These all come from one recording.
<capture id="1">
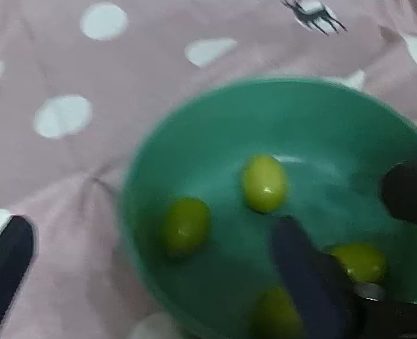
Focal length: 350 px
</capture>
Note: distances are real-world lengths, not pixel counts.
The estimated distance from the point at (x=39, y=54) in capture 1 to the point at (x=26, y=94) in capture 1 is 0.087m.
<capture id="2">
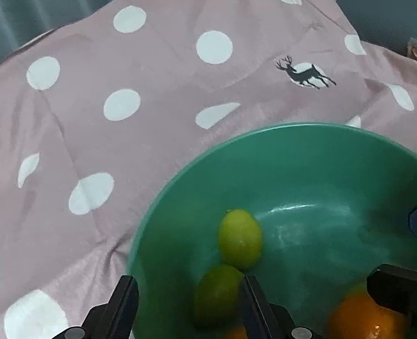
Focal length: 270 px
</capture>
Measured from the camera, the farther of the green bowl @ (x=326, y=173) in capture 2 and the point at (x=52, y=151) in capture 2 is the point at (x=52, y=151) in capture 2.
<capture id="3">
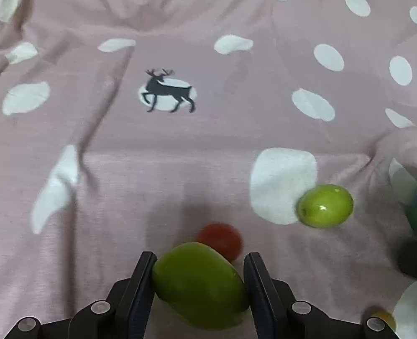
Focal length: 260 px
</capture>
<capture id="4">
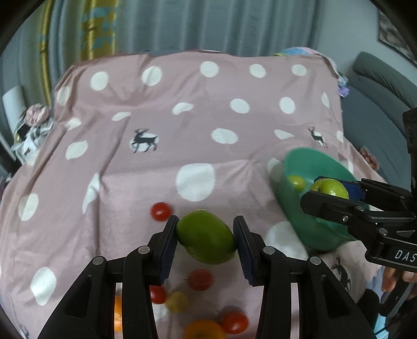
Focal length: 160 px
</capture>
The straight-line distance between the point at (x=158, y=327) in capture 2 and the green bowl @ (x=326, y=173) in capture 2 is 0.172m.
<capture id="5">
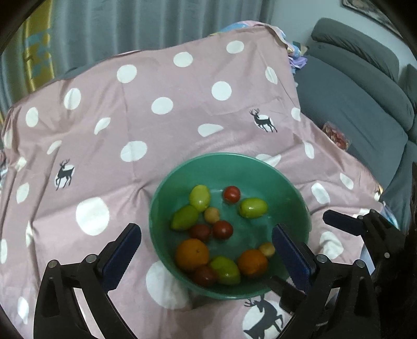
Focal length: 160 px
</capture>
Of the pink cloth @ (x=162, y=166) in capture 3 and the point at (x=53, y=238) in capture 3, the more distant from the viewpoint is the pink cloth @ (x=162, y=166) in capture 3.
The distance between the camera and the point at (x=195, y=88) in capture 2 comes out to 0.465m.
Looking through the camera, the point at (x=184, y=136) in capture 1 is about 0.259m away.
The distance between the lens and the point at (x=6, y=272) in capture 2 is 0.246m.
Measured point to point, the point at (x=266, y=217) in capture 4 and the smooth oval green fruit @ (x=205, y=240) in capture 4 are 0.164m apart.
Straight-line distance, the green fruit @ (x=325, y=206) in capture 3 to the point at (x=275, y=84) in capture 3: 0.224m.
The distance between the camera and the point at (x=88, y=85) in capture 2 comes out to 0.460m.
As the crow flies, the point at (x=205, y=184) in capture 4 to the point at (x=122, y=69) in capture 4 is 0.475m.
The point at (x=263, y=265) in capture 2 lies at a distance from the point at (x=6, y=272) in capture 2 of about 0.293m.
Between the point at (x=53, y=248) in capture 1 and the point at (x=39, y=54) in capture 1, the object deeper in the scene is the point at (x=39, y=54) in capture 1.
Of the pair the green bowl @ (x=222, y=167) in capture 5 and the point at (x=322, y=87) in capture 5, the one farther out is the point at (x=322, y=87) in capture 5.
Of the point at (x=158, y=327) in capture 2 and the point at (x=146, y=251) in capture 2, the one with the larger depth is the point at (x=146, y=251) in capture 2.
